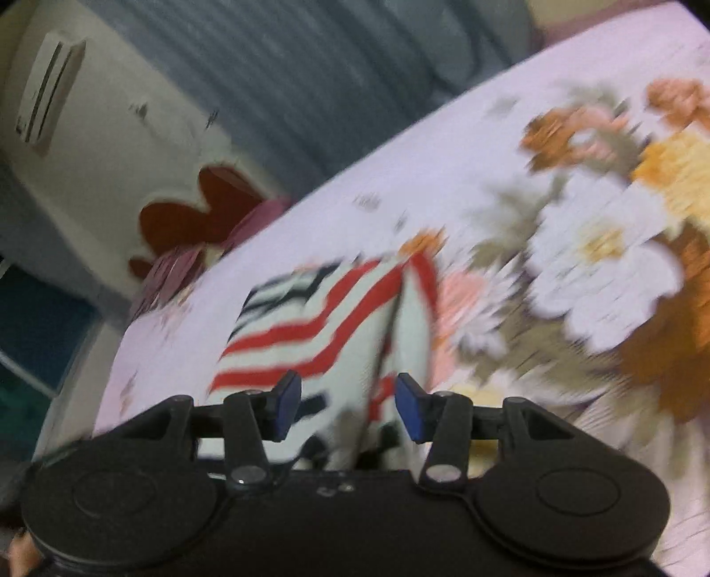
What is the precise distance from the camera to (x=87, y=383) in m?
1.734

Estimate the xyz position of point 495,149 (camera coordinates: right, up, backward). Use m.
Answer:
(0.162, 0.171, -0.310)

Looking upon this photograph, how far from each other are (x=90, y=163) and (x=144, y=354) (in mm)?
1848

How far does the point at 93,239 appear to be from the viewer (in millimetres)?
2031

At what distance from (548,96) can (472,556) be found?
45.3 cm

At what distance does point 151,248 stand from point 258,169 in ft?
3.697

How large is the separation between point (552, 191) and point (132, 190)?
90.44 inches

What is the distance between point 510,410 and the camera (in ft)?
0.266

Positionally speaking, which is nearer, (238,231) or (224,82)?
(224,82)

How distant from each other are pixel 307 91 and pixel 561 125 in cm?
134.7

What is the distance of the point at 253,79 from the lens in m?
1.222

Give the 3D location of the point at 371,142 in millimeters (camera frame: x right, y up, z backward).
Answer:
(104, 773, -1440)

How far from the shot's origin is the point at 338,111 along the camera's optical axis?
1.336 meters

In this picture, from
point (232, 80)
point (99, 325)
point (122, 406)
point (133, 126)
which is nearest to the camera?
point (122, 406)

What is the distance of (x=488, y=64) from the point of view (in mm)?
1027

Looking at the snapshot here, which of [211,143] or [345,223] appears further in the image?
[211,143]

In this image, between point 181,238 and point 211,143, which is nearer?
point 211,143

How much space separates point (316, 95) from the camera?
1.278 meters

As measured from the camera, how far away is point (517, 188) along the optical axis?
261mm

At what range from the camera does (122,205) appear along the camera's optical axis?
181.1 cm

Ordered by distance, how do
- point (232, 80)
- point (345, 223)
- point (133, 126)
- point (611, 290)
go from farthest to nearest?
point (133, 126), point (232, 80), point (345, 223), point (611, 290)

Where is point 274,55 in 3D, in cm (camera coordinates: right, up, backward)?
(-33.7, 111.1, -112.9)

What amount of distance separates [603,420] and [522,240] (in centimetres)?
15.2
